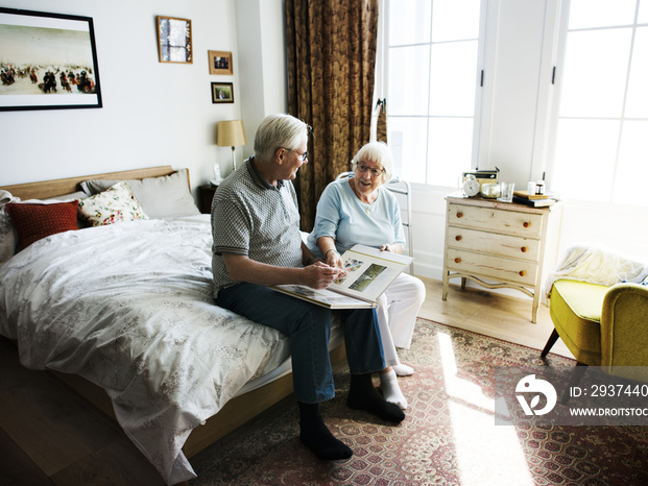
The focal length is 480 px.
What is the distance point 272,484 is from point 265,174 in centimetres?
117

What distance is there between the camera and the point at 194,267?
2.41 m

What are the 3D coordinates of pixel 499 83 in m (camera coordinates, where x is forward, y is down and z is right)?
(3.18, -1.05, 1.16)

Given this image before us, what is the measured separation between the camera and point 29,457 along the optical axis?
1.91m

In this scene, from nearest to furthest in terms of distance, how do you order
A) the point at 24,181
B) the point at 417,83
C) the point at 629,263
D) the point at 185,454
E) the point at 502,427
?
1. the point at 185,454
2. the point at 502,427
3. the point at 629,263
4. the point at 24,181
5. the point at 417,83

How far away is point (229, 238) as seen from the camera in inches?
71.8

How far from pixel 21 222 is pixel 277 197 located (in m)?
1.59

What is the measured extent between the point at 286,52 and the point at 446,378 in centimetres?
295

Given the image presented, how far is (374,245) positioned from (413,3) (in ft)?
6.83

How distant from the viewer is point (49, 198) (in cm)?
299

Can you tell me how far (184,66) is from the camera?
3.67 metres

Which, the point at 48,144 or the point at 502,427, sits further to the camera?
the point at 48,144

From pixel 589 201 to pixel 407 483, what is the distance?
7.26 ft

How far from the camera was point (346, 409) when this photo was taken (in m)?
2.14

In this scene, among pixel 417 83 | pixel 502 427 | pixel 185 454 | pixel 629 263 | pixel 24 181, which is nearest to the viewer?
pixel 185 454

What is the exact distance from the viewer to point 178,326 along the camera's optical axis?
5.82 feet

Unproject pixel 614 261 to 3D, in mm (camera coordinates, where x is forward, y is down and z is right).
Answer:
(2387, 91, 1443)

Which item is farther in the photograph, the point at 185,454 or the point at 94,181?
the point at 94,181

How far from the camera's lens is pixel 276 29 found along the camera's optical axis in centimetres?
392

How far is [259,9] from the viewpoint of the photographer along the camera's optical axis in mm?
3768

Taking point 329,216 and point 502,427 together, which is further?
point 329,216

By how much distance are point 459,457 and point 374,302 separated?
667mm

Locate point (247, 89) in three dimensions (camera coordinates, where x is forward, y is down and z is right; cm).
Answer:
(404, -128, -63)
